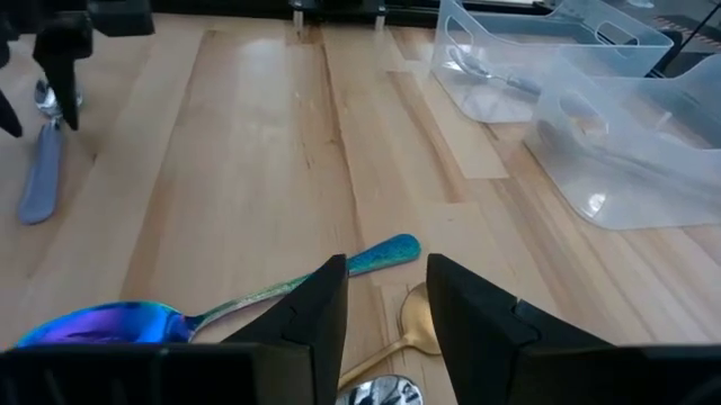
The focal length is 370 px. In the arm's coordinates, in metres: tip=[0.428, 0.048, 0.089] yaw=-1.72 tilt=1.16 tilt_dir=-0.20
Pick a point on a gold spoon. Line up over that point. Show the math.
Gold spoon: at (417, 321)
Going straight down, the gripper lands at: (360, 378)
Gap right in the image ≈ 0.031 m
Gap up in the image ≈ 0.033 m
Image right, in the arm's axes = (cos(yaw), sin(yaw)) = (cos(-1.72), sin(-1.72)) = (-0.149, -0.989)
Image up, in the arm's axes = (-sin(yaw), cos(yaw)) = (0.989, -0.149)
Move = gap right * image right + gap up * image up = 0.031 * (-0.149, -0.989) + 0.033 * (0.989, -0.149) = (0.028, -0.036) m
New position = tip + move = (0.428, 0.048) + (0.028, -0.036) = (0.456, 0.012) m
Distance to move = sqrt(0.028^2 + (-0.036)^2) = 0.046 m
Lined up already (within 0.02 m)? 0.046 >= 0.02, so no
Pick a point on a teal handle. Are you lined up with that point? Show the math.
Teal handle: at (377, 258)
Going straight down, the gripper lands at: (360, 378)
Gap right in the image ≈ 0.012 m
Gap up in the image ≈ 0.077 m
Image right, in the arm's axes = (cos(yaw), sin(yaw)) = (cos(-1.72), sin(-1.72)) = (-0.149, -0.989)
Image up, in the arm's axes = (-sin(yaw), cos(yaw)) = (0.989, -0.149)
Move = gap right * image right + gap up * image up = 0.012 * (-0.149, -0.989) + 0.077 * (0.989, -0.149) = (0.074, -0.023) m
New position = tip + move = (0.428, 0.048) + (0.074, -0.023) = (0.502, 0.025) m
Distance to move = sqrt(0.074^2 + (-0.023)^2) = 0.077 m
Lined up (within 0.02 m)? 0.077 >= 0.02, so no
